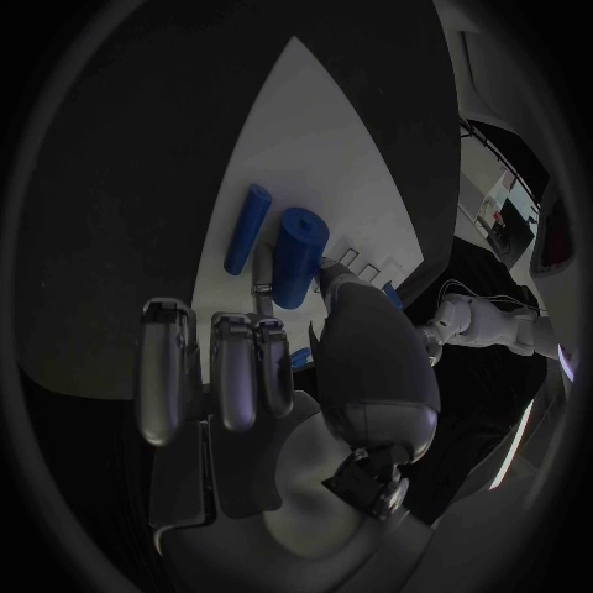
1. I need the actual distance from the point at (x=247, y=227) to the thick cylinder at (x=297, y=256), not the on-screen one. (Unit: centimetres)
3.2cm
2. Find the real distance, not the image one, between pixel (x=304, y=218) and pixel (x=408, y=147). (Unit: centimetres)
11.7cm
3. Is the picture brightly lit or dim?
It is dim, with dark areas around the edges.
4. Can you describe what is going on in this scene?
A grey robotic hand reaches over a pale tabletop with blue cylindrical objects on it. Another robotic arm is visible off to the right. The surroundings are mostly dark, and the view is curved like that of a wide-angle lens.
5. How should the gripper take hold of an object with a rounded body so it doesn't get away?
Close the fingers evenly around its sides with a steady grip so it doesn't roll or slip.
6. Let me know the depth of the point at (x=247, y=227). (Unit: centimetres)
8.9cm
